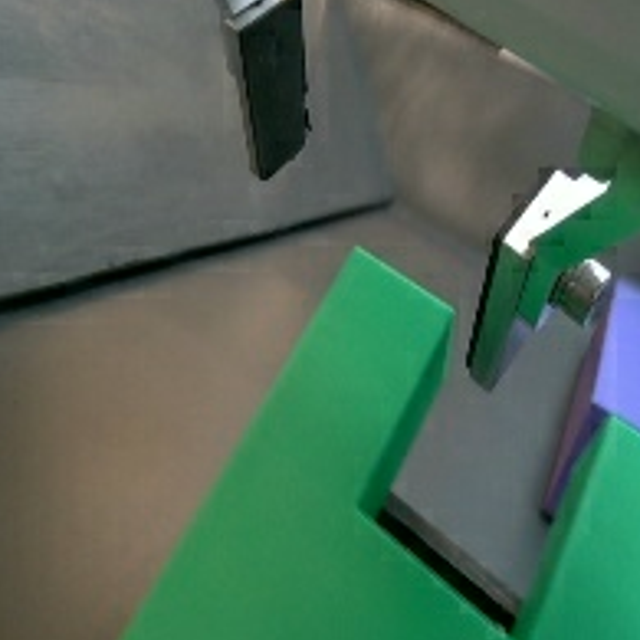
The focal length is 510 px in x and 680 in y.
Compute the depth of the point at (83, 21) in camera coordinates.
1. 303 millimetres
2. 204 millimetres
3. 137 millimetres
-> 1
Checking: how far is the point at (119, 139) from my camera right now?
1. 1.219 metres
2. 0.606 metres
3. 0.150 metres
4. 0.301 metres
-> 4
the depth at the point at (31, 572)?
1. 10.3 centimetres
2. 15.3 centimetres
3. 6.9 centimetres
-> 2
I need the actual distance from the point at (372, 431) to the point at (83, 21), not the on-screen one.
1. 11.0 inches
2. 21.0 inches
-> 1
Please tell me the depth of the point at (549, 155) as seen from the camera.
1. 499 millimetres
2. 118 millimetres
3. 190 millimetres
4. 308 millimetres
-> 1
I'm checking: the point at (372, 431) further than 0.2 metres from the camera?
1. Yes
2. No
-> 2
